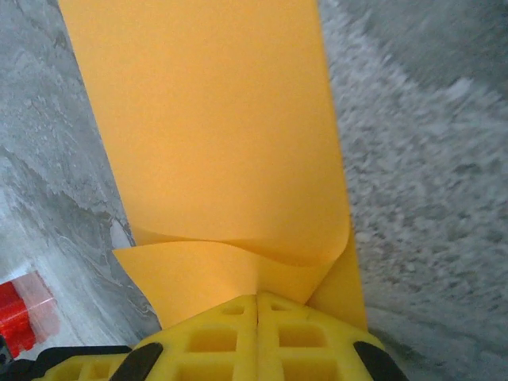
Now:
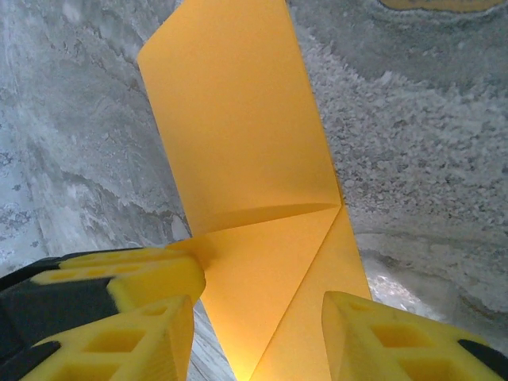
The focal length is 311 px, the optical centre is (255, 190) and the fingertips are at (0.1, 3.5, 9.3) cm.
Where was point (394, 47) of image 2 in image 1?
[487, 37]
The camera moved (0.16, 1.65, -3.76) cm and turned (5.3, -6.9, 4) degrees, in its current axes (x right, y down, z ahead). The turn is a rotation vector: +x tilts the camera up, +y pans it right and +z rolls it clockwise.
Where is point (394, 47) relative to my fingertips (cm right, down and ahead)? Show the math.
In image 1: (487, 37)
Lens distortion: small
Without the rotation = (487, 37) rotated by (-5.3, 6.9, -4) degrees = (527, 40)
Parallax in x = 527 - 394 = 133 px
Pixels from centre = 527 - 255 = 272 px
Depth = (focal length * move right - pixels from centre * move ahead) / parallax = (311 * 0.16 - 272 * (-3.76)) / 133 = (49.76 - (-1022.72)) / 133 = 1072.48 / 133 = 8.1 cm
Right of the camera = (x - centre x) * depth / focal length = (394 - 255) * 8.1 / 311 = 3.6 cm
Down from the camera = (y - centre y) * depth / focal length = (47 - 190) * 8.1 / 311 = -3.7 cm
Offset = (right, down, depth) - fingertips = (3.6, -3.7, 8.1) - (0.1, 3.5, 9.3) = (3.5, -7.2, -1.2) cm
Between the fingers? no
